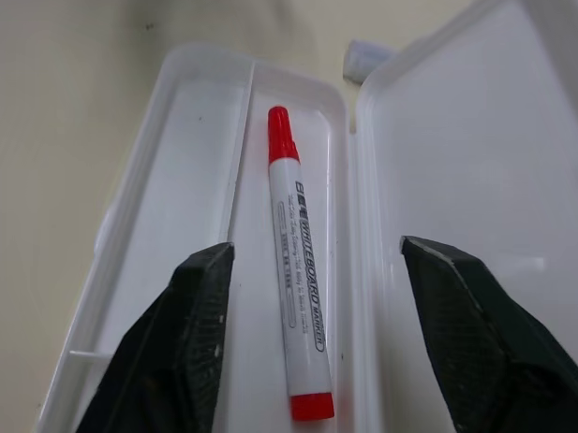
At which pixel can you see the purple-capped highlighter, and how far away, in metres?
[365, 55], 0.235 metres

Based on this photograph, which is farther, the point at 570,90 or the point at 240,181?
the point at 240,181

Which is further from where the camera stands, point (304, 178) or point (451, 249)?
point (304, 178)

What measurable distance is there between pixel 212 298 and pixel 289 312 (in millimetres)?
62

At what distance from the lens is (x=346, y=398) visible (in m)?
0.130

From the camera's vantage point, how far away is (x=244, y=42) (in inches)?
8.53

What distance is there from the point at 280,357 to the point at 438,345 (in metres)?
0.068

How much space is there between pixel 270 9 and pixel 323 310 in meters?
0.200

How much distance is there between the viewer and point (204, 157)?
6.58 inches

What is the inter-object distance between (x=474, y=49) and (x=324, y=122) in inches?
3.15

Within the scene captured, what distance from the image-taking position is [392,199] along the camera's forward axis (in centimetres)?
15.2

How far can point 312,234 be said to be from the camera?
0.536 ft

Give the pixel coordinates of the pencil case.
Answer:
(176, 101)

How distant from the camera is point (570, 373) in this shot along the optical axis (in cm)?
5.8

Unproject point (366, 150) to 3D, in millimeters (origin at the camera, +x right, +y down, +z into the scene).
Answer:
(36, -31, 173)

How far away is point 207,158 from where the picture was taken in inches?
6.59

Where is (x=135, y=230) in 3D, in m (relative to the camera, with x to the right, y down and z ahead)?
(-0.060, 0.006, 0.143)

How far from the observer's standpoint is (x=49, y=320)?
0.119 meters

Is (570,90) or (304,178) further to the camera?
(304,178)
